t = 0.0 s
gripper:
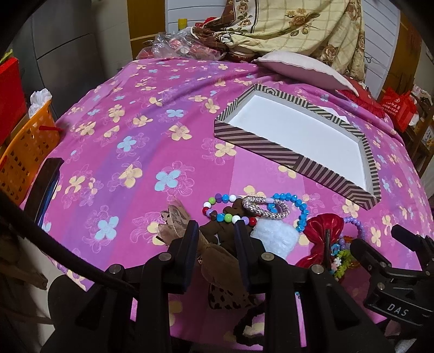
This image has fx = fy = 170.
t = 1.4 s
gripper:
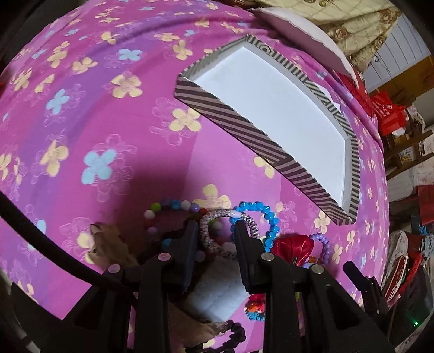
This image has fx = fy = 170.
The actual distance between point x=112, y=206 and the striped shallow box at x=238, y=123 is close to 0.150 m.
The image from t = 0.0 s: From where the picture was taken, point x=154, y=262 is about 0.070 m away.
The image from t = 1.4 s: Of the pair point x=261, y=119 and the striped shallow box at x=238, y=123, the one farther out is point x=261, y=119.
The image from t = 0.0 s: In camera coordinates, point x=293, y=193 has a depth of 0.230 m.
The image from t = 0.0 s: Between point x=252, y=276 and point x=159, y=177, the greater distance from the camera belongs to point x=159, y=177.
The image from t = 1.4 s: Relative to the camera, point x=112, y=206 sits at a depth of 0.131 m.
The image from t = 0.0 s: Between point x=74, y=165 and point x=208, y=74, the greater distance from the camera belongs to point x=208, y=74.
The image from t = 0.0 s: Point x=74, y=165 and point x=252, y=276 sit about 0.353 m from each other.
